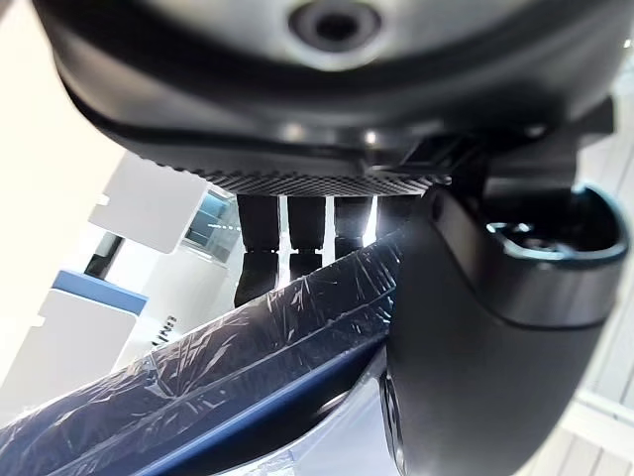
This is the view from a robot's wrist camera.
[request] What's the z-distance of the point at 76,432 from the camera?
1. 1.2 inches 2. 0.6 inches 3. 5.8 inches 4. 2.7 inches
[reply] 4
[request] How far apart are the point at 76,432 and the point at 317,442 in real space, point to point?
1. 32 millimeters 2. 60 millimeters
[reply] 2
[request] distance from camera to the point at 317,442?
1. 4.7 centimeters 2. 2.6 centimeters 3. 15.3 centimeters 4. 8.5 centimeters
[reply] 4
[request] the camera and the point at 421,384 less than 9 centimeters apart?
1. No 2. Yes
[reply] 2
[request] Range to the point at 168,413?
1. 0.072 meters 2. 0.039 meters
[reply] 1
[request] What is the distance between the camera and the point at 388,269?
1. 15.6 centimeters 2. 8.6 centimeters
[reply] 2
